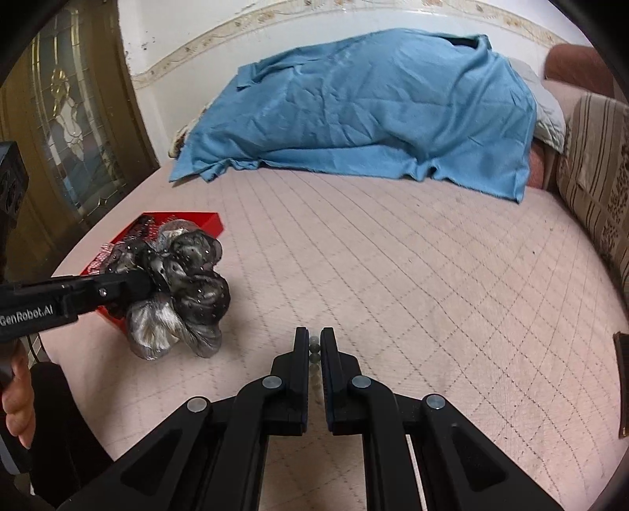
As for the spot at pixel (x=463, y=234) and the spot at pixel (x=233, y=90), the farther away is the spot at pixel (x=233, y=90).
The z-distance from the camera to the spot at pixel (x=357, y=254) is 0.30 m.
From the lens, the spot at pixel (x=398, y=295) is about 0.25 m away.
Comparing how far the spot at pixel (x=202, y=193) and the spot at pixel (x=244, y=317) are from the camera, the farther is the spot at pixel (x=202, y=193).
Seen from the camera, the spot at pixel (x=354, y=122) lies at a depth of 0.45 m.
